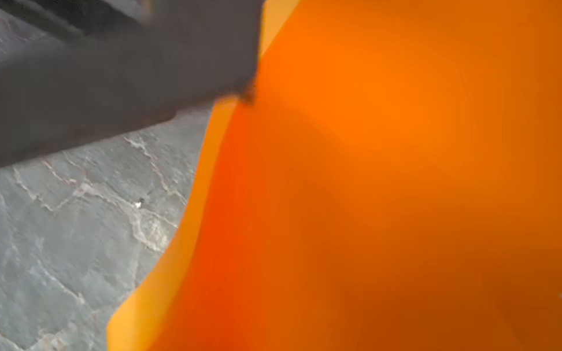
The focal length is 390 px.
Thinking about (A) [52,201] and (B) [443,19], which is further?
(A) [52,201]

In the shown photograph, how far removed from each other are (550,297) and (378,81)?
0.057m

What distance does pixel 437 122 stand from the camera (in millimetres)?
103

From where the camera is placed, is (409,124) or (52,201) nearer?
(409,124)

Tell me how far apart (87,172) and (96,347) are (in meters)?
0.060

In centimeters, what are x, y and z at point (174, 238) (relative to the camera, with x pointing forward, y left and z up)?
(11.9, 3.4, -1.9)

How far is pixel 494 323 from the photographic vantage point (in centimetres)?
10.3

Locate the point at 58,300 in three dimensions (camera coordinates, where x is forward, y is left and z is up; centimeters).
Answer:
(13.1, 8.3, -4.5)

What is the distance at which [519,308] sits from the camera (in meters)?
0.102

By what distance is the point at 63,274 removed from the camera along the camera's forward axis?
0.427 feet

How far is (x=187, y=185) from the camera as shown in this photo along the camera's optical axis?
0.120 meters

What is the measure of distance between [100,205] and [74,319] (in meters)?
0.043

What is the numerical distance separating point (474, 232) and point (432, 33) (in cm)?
4.4

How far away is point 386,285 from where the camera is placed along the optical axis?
0.105 meters

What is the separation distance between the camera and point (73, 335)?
0.131m

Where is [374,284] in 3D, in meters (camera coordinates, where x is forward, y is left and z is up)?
(0.105, -0.022, -0.025)

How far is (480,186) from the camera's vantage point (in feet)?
0.336

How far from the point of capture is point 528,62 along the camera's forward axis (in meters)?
0.101

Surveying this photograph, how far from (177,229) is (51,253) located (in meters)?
0.055

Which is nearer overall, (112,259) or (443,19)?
(443,19)

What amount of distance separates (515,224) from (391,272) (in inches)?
1.06
